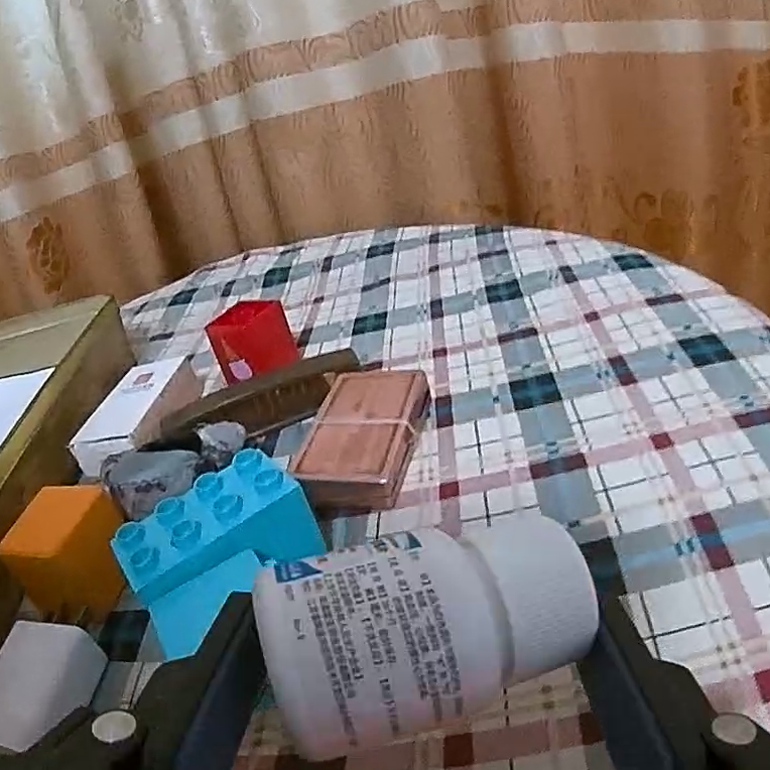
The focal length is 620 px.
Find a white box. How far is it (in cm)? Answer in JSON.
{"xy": [162, 388], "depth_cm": 30.4}
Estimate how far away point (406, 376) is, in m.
0.28
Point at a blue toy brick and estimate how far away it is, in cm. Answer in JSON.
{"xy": [247, 506], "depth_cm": 19.1}
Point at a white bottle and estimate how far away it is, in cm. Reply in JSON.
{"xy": [403, 633], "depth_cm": 9.2}
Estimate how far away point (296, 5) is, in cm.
42.6
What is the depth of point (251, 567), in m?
0.18
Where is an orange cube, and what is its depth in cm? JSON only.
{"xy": [56, 547], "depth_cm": 19.2}
